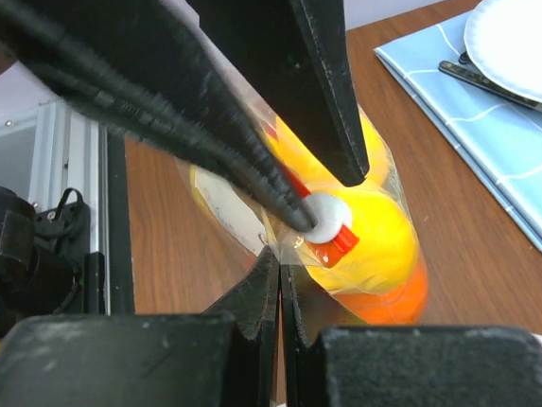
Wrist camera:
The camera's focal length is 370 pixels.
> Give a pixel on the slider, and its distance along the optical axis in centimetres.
(x=325, y=217), 11 cm
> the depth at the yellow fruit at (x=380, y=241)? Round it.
19 cm
